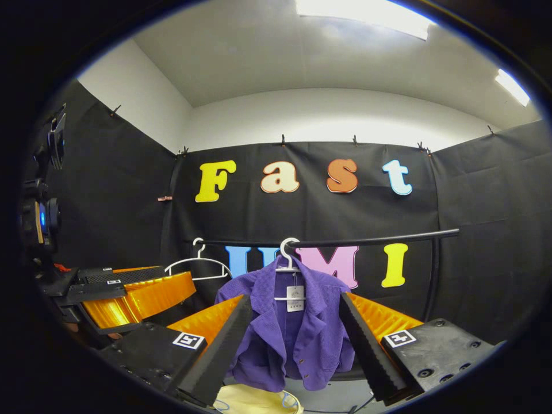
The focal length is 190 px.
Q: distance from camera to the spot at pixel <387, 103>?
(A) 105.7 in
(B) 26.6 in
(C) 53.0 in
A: C
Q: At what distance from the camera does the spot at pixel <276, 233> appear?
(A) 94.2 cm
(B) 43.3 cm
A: A
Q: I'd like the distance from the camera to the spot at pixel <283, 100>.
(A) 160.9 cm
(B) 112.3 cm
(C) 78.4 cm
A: A
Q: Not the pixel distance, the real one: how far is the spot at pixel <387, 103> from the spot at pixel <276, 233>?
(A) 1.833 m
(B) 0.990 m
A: A
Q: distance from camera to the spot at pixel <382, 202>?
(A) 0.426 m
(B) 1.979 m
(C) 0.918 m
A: C
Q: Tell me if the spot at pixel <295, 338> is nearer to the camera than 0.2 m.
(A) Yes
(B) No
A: B
